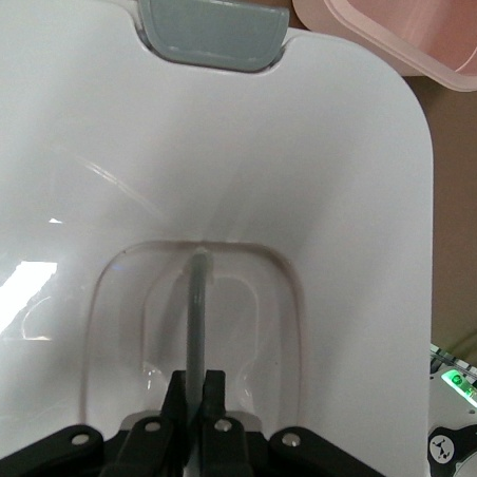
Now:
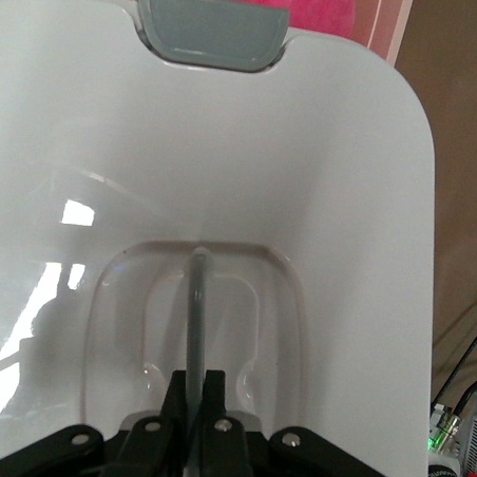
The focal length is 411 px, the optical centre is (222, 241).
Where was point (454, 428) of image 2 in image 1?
out of view
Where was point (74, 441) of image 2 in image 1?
on the gripper
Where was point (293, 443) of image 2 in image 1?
on the gripper
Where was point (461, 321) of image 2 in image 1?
out of view
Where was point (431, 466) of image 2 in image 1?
out of view
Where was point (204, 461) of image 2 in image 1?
on the gripper
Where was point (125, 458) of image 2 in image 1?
on the gripper
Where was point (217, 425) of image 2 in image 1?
on the gripper
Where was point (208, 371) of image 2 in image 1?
on the gripper
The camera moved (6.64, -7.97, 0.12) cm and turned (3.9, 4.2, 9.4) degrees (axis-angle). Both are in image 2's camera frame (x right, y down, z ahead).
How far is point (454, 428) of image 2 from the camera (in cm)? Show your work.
In image 1: out of view, so can't triangulate
Depth: about 68.9 cm
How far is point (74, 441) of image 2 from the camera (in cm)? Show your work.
In image 1: it moves with the camera, so can't triangulate
Depth: about 10.7 cm
